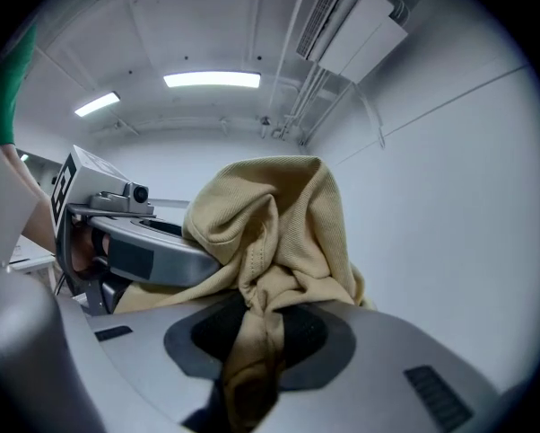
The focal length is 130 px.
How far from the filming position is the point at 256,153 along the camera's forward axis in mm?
2669

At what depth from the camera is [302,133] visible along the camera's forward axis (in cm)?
257.1

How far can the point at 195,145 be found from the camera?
8.017 ft

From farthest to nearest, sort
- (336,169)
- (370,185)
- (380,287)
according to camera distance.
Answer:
(336,169) > (370,185) > (380,287)

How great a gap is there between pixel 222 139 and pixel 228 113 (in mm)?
548

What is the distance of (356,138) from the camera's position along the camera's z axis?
144.5 centimetres

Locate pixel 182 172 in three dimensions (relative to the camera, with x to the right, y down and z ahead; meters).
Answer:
(-1.770, -0.929, 2.400)

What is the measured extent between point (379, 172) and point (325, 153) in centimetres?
120.7

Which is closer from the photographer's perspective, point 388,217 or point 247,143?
point 388,217

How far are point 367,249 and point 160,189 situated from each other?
11.769ft

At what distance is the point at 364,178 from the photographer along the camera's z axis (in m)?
1.345

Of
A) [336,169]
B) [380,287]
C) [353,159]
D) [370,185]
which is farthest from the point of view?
[336,169]

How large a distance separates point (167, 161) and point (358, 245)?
11.894 feet

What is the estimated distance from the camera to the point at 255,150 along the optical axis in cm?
266.2

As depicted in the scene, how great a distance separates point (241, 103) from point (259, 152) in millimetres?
1003

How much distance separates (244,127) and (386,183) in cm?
264.7

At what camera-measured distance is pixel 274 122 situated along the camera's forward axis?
233.0 centimetres

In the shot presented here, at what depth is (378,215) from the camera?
1145 millimetres

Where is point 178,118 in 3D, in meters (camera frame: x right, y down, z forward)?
(-1.720, -1.930, 1.986)

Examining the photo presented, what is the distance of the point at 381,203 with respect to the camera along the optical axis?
1.115m

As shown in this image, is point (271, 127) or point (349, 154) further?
point (271, 127)

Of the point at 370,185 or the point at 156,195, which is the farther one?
the point at 156,195

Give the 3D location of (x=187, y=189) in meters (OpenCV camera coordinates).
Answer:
(-1.651, -0.547, 2.420)
